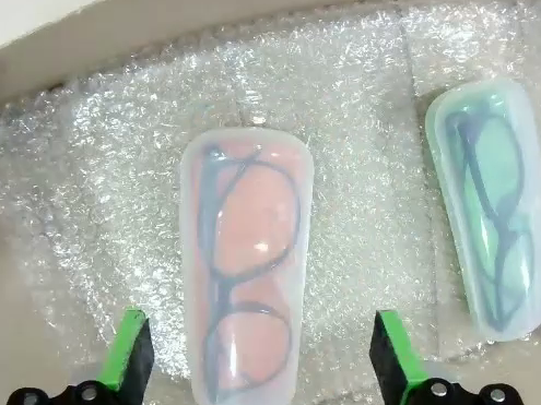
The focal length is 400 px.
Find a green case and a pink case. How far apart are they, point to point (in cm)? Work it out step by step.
Green case: pixel (491, 209), depth ≈ 19.8 cm
Pink case: pixel (247, 281), depth ≈ 20.7 cm
Offset across the image ≈ 13.8 cm
Depth offset = 20.7 - 19.8 = 0.9 cm
Straight-line distance = sqrt(offset across the image^2 + depth offset^2) = sqrt(13.8^2 + 0.9^2) = 13.8 cm
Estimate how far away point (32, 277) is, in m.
0.168
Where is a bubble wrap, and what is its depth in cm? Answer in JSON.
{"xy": [365, 95], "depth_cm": 19.4}
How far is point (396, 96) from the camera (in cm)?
19.6
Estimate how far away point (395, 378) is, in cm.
11.3
